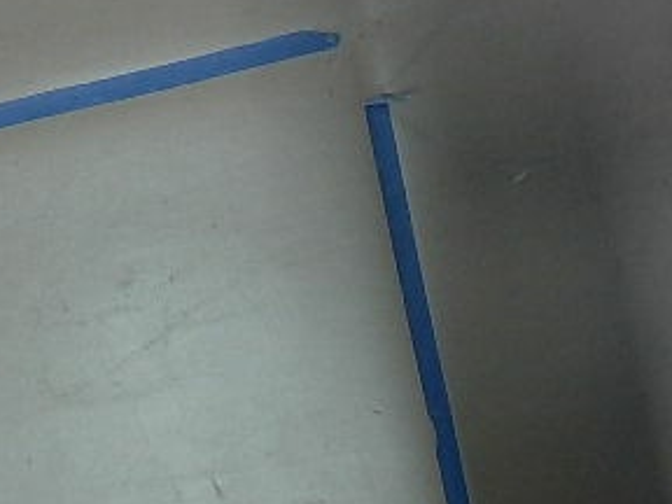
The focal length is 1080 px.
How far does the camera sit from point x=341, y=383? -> Somewhere near 0.472m.
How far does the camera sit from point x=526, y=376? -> Somewhere near 0.469m.
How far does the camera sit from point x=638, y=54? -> Somewhere near 0.453m.
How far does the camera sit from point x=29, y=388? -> Somewhere near 0.476m.
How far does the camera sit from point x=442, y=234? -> Somewhere near 0.463m.
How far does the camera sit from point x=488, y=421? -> Somewhere near 0.472m.
